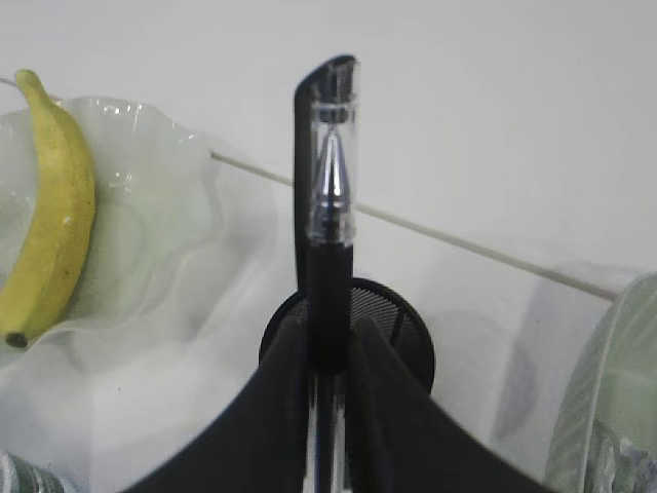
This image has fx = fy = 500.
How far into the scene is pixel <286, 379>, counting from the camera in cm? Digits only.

8.8

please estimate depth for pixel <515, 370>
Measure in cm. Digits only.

33.4

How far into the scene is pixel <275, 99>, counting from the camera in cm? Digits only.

49.2

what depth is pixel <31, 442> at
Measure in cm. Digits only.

31.4

